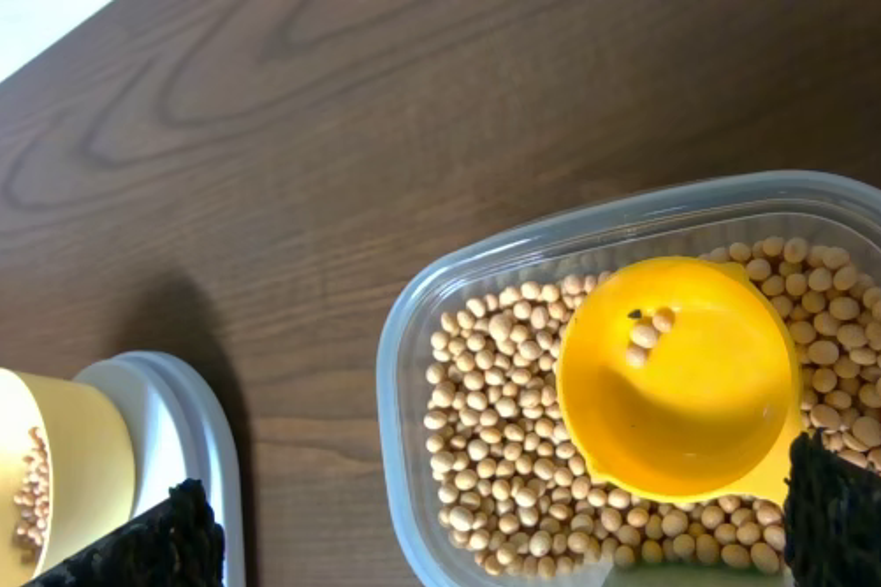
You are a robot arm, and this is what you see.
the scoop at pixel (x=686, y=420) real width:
6.4cm
